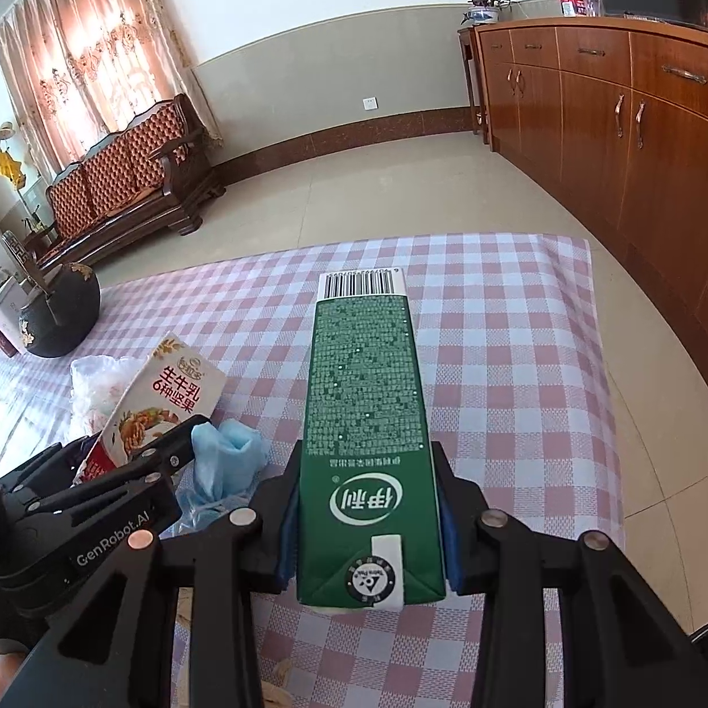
Please report the distance between the lens and the green milk carton at (x=369, y=529). Answer in a sentence.
Answer:
Seen from the camera, the green milk carton at (x=369, y=529) lies at a depth of 3.2 inches.
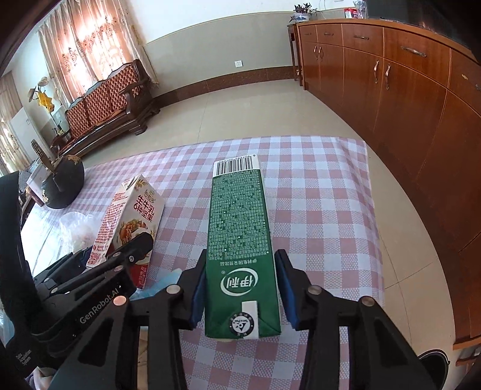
Please report the distance between the lens and the green milk carton at (x=241, y=305). Answer in a sentence.
Answer:
Seen from the camera, the green milk carton at (x=241, y=305) lies at a depth of 3.2 inches.
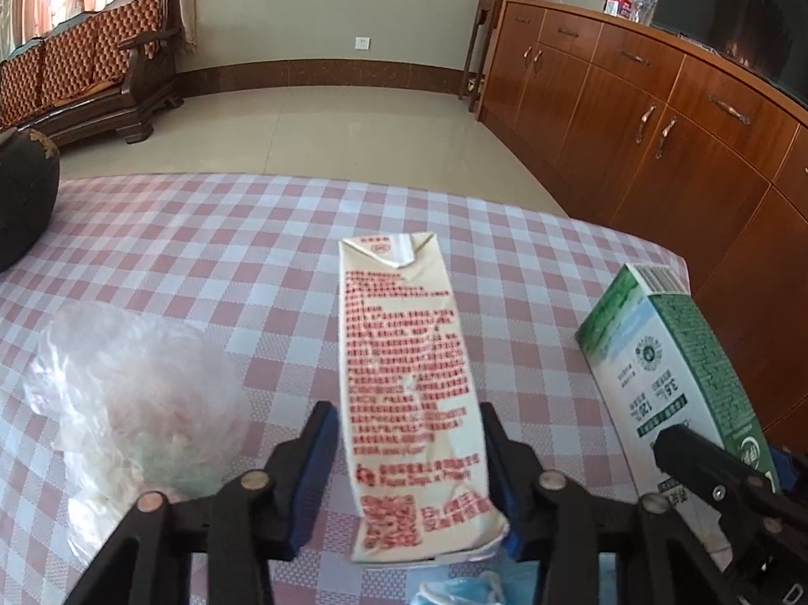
Please report the distance between the lens and the long wooden sideboard at (x=646, y=133). Answer in a sentence.
Answer:
Seen from the camera, the long wooden sideboard at (x=646, y=133) lies at a depth of 29.2 inches.
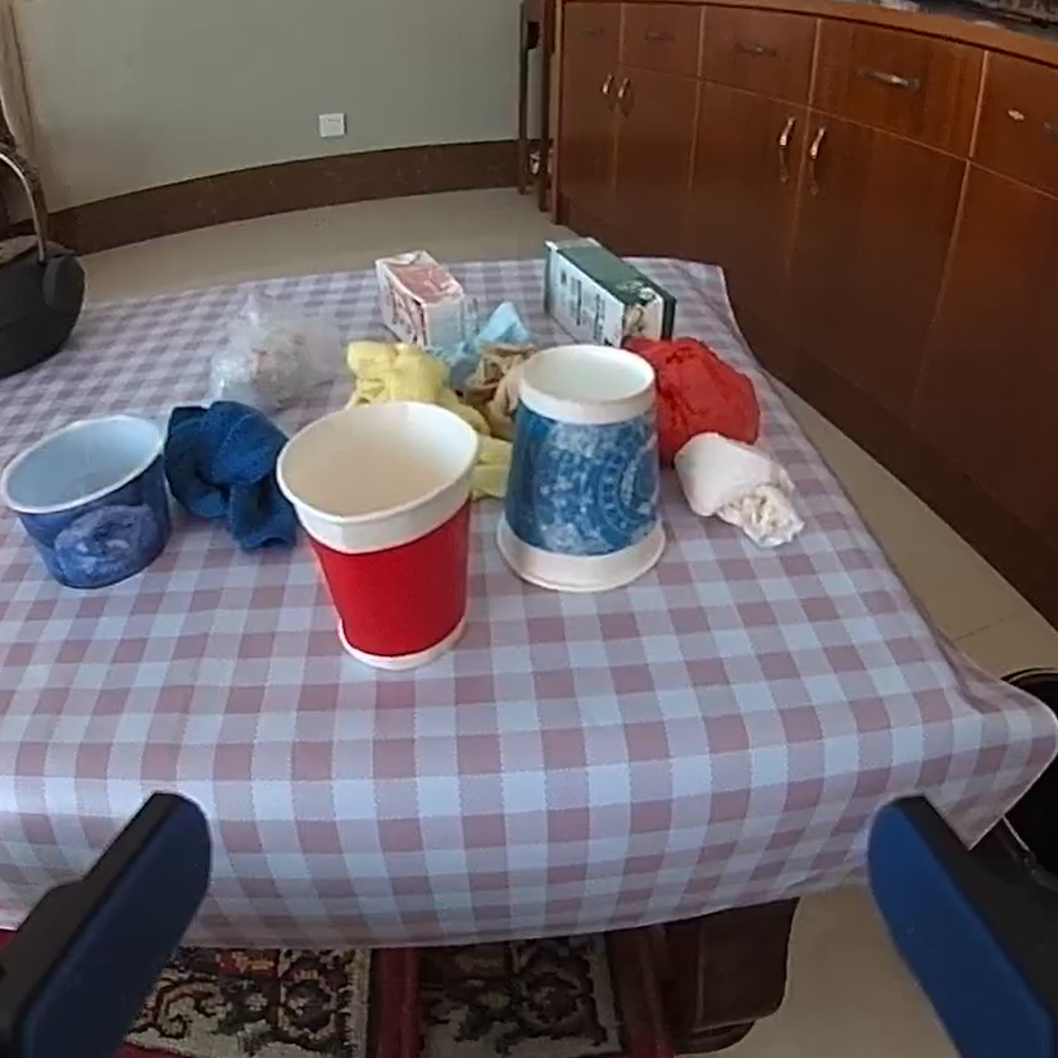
Please report the distance between the lens and the red paper cup at (x=372, y=481). Answer in a sentence.
Answer:
Seen from the camera, the red paper cup at (x=372, y=481) lies at a depth of 9.9 inches.
